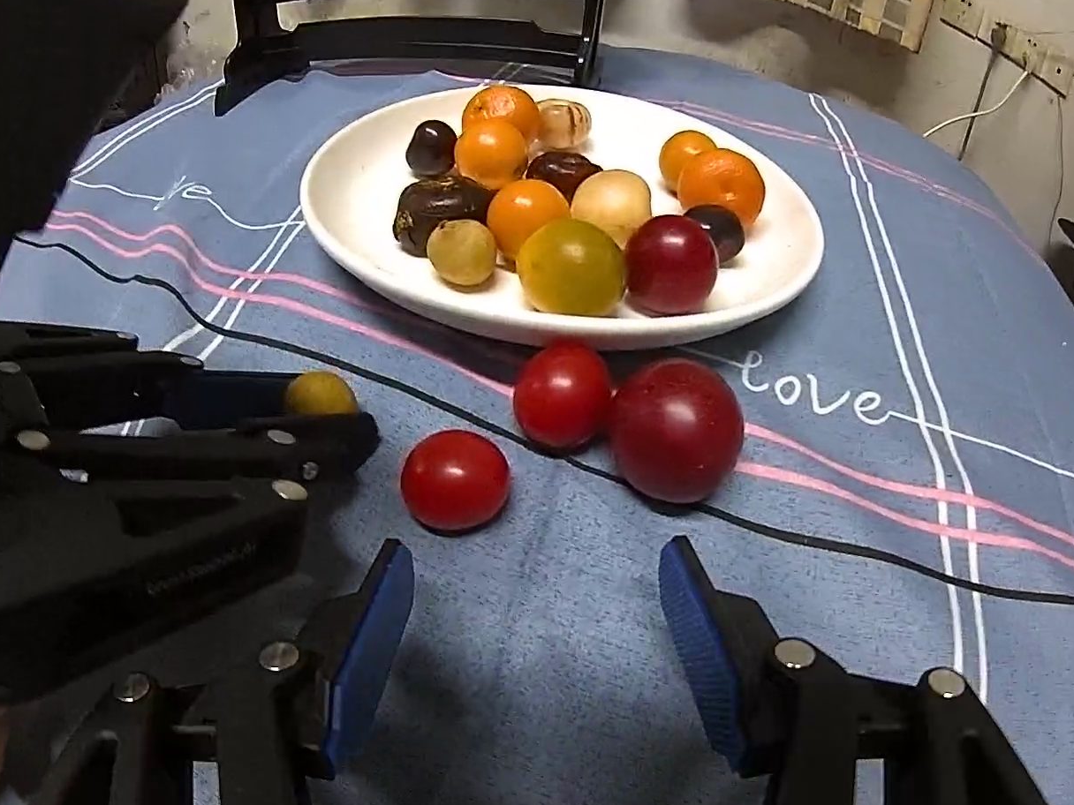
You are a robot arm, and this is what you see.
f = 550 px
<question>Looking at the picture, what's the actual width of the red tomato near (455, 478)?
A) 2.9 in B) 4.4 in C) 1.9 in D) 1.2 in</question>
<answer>D</answer>
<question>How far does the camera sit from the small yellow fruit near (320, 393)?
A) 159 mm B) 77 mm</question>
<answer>A</answer>
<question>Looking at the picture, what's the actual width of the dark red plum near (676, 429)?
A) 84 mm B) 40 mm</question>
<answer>B</answer>
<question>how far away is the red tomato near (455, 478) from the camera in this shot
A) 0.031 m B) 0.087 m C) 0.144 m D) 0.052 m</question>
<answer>C</answer>
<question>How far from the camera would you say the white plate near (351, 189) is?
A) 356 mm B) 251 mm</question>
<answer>B</answer>
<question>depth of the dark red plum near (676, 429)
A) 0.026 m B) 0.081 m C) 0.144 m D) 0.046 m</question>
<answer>C</answer>
